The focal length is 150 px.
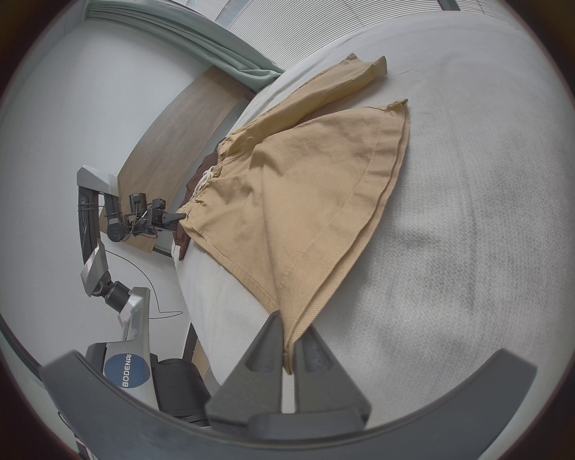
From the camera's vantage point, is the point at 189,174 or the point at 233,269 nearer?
the point at 233,269

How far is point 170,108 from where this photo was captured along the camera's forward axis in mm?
717

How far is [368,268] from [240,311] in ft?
0.463

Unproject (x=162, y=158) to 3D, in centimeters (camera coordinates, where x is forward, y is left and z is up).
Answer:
(74.2, 76.8, 44.6)

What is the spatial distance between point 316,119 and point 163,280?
3.991 feet

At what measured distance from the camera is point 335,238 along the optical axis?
0.315 ft

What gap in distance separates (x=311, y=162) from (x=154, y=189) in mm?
1017

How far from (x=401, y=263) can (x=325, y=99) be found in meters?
0.223

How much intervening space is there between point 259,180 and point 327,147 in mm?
109

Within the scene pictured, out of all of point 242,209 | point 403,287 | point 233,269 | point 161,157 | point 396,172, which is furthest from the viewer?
point 161,157

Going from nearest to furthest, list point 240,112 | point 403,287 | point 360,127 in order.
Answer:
point 403,287, point 360,127, point 240,112

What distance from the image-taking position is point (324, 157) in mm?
140

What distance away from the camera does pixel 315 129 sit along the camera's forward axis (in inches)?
6.01

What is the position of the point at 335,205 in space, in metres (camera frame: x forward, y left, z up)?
(0.112, -0.037, 0.019)

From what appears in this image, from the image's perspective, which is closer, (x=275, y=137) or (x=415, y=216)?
(x=415, y=216)

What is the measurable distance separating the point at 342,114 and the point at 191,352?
64.58 inches

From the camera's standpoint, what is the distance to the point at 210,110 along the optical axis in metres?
0.887

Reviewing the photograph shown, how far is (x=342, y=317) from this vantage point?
87 mm

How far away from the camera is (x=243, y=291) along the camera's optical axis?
168 millimetres

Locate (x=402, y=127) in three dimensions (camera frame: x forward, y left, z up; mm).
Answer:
(95, -97, 86)

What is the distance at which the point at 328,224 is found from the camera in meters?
0.108

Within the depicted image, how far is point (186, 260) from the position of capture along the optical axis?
43.4 centimetres
